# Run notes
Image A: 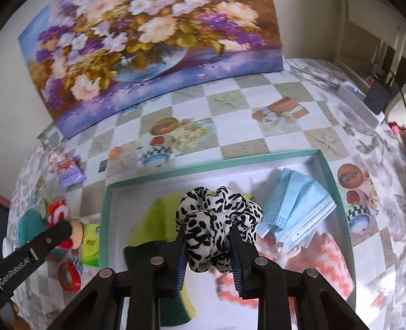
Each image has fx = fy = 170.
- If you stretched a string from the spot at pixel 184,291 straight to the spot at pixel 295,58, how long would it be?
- About 54.7 cm
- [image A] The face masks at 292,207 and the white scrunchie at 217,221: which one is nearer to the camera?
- The white scrunchie
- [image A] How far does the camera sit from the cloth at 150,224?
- About 17.8 cm
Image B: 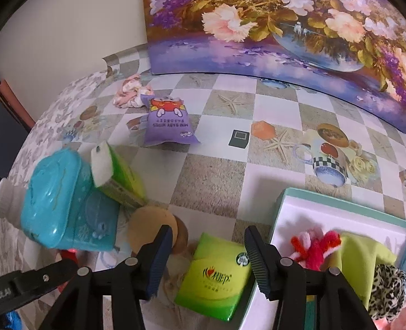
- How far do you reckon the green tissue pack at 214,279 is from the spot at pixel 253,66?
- About 30.1 cm
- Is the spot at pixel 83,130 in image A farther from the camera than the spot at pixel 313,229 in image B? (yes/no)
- Yes
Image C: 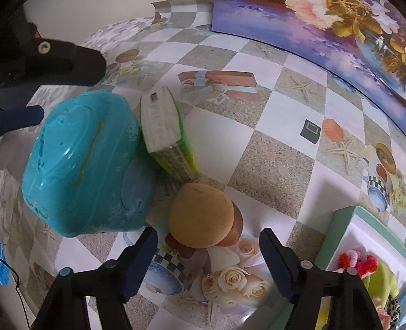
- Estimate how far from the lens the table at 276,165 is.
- About 14.1 cm
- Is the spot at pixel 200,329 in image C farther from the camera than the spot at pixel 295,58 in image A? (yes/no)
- No
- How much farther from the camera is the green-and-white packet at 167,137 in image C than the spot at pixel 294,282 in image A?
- 3.5 cm
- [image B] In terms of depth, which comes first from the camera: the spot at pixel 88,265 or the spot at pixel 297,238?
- The spot at pixel 297,238
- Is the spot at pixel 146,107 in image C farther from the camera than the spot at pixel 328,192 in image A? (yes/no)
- No
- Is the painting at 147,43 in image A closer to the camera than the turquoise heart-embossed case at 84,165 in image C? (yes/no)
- No
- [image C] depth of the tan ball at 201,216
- About 12.0 cm
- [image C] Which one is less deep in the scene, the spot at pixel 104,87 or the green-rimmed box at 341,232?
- The green-rimmed box at 341,232
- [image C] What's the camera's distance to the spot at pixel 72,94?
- About 22.7 cm
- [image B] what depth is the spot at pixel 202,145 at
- About 19.7 cm
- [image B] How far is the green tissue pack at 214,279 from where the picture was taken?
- About 10.4 cm
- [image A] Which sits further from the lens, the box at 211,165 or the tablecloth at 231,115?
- The tablecloth
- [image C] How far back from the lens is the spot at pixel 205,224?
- About 11.8 cm
